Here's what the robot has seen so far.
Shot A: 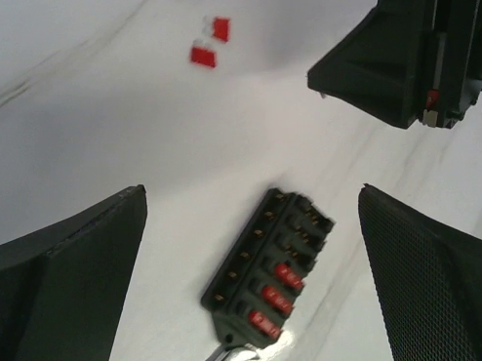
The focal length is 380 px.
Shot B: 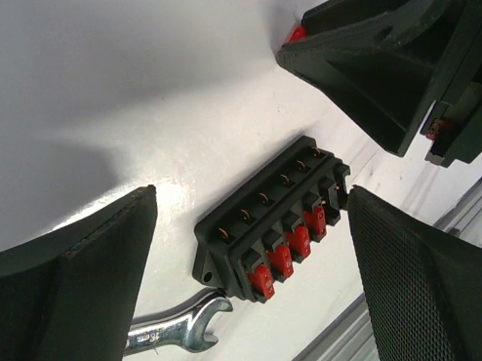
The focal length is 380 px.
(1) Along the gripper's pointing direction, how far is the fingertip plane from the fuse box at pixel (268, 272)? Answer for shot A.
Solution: 0.6 cm
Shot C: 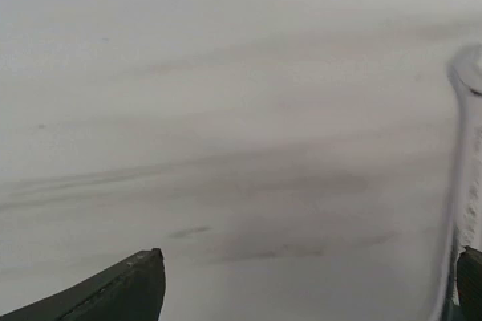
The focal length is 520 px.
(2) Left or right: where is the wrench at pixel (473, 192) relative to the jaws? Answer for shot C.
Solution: right
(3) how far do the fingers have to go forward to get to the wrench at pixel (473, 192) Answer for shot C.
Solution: 4.9 cm
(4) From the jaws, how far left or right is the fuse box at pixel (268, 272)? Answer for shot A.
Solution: 1.6 cm to the right
